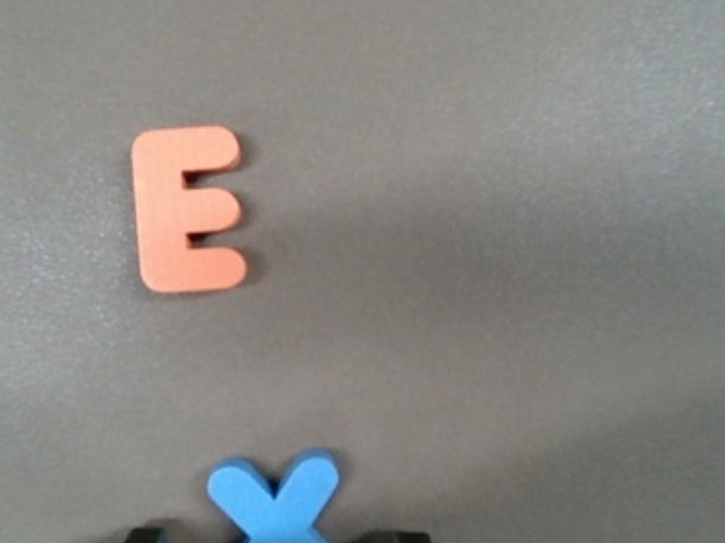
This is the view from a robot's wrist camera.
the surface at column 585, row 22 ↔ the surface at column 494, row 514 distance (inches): 4.1
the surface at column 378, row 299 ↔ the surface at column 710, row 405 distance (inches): 2.9
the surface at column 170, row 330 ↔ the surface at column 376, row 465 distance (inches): 2.0
